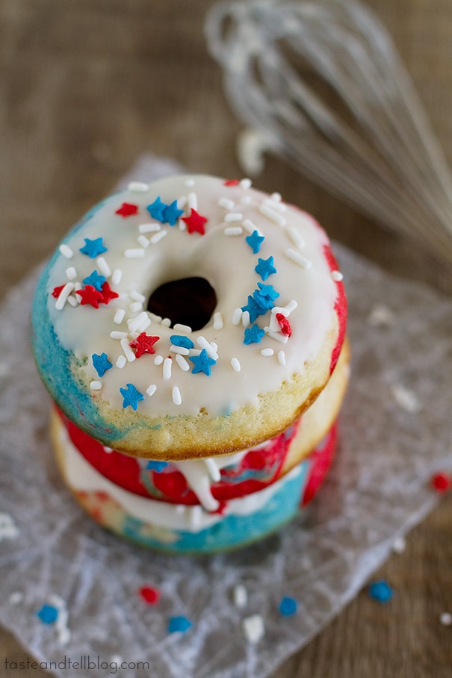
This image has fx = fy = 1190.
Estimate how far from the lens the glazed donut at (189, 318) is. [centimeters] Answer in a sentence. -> From where the picture was taken, the glazed donut at (189, 318) is about 32.3 cm away.
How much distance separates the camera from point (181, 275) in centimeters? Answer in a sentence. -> Point (181, 275) is at a depth of 31.4 cm.
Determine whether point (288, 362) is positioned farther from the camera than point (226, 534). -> no
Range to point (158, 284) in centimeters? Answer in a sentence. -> The depth of point (158, 284) is 31.4 cm.
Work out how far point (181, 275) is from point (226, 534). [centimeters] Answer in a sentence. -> A string stretched from point (181, 275) to point (226, 534) would measure 8.1 cm.
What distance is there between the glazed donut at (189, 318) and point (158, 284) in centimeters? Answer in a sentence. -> The distance of the glazed donut at (189, 318) from point (158, 284) is about 1.5 cm.
